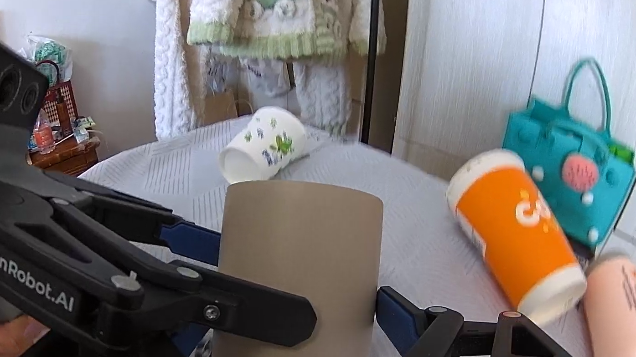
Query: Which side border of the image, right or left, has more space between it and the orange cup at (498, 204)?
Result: left
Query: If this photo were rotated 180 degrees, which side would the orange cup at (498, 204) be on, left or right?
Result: left
